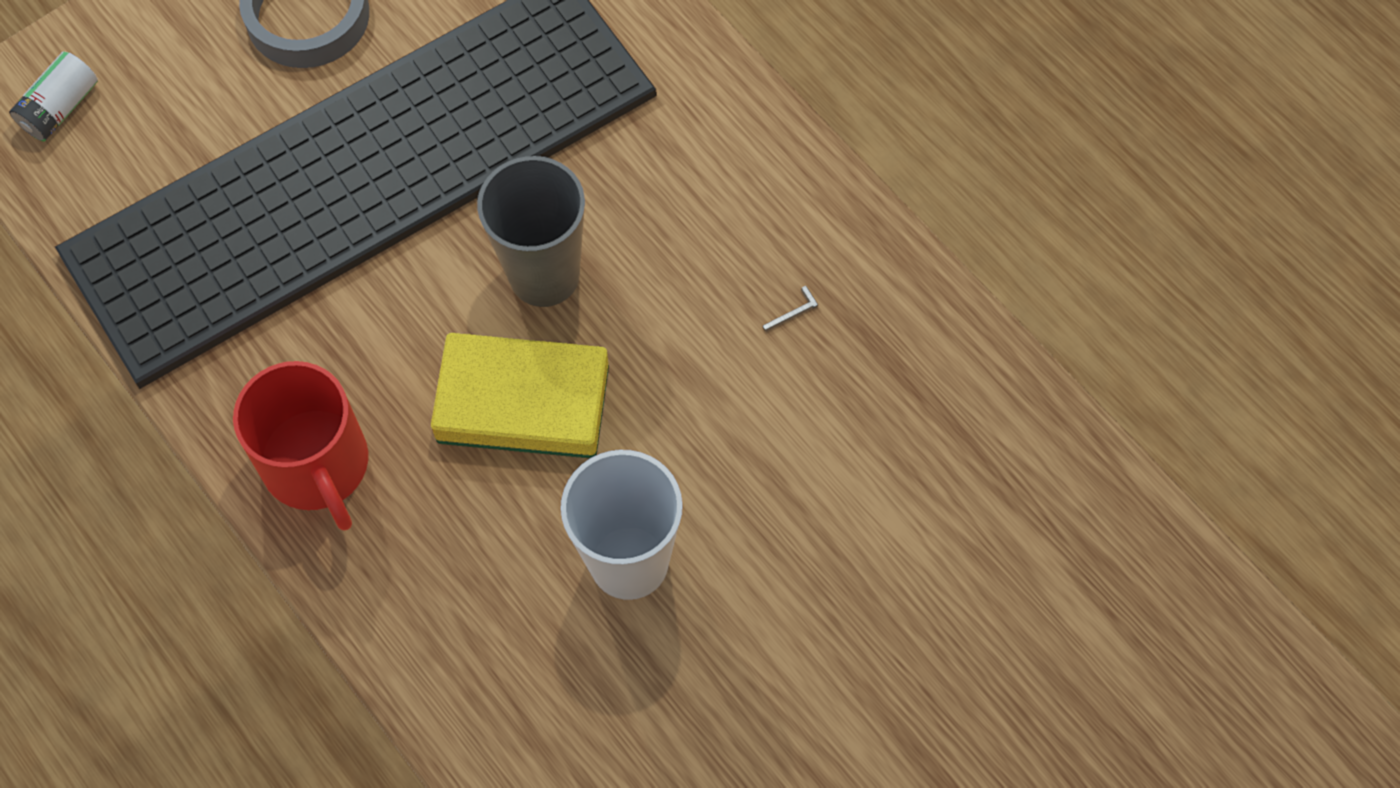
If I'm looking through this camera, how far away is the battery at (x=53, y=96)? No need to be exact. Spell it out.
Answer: One hundred forty-six centimetres
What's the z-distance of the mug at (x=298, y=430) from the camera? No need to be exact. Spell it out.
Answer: One hundred thirty-eight centimetres
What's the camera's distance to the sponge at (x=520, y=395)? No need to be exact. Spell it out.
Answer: One hundred thirty-six centimetres
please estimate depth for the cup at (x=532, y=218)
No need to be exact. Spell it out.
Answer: One hundred forty-one centimetres
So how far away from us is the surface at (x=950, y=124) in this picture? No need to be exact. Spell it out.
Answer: Two hundred fifty-five centimetres
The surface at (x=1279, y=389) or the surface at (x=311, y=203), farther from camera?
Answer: The surface at (x=1279, y=389)
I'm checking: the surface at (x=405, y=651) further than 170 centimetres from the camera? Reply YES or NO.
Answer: NO
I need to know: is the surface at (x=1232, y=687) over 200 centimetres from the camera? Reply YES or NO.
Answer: NO
